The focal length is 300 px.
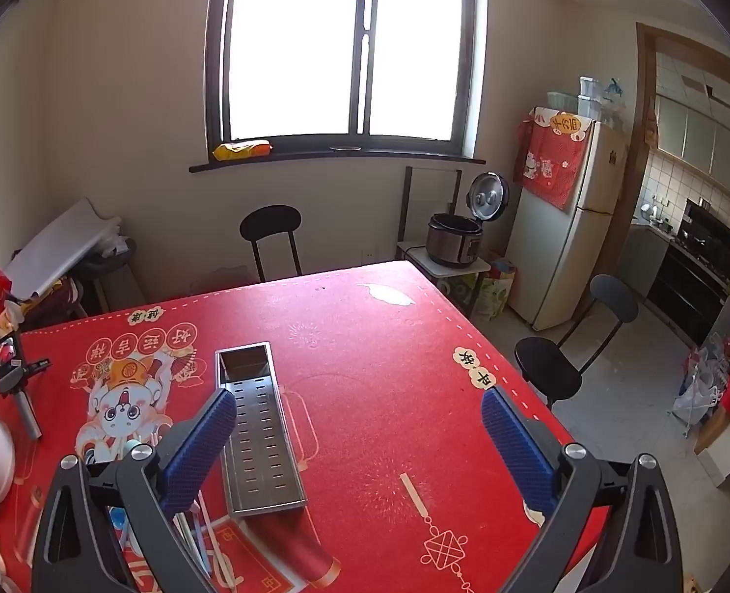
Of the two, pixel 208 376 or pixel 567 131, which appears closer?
pixel 208 376

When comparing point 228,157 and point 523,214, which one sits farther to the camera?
point 523,214

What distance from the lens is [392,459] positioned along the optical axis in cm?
38.0

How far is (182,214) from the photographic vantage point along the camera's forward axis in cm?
113.8

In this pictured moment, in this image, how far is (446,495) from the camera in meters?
0.332

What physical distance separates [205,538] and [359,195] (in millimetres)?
1463

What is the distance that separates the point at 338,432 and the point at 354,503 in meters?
0.116

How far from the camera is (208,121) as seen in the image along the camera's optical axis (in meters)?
1.022

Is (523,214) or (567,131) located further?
(523,214)

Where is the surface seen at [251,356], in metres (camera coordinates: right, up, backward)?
(-0.197, -0.104, -0.493)

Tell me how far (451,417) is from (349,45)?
1.583 metres

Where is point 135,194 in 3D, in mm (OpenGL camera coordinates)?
(-1002, 455, -988)

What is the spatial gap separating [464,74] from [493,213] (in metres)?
0.903

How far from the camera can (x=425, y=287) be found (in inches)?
29.43

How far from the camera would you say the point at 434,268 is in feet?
4.857

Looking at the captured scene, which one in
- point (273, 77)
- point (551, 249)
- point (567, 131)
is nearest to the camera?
point (273, 77)

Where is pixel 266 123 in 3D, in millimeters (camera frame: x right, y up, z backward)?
(-456, 816, -1199)

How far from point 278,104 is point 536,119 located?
1.461m

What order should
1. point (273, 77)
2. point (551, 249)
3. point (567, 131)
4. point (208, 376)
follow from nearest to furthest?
point (208, 376) < point (273, 77) < point (567, 131) < point (551, 249)

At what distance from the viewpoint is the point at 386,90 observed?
4.327 feet

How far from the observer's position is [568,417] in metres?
1.235

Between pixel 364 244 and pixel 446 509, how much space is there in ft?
4.695

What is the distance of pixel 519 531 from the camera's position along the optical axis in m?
0.275
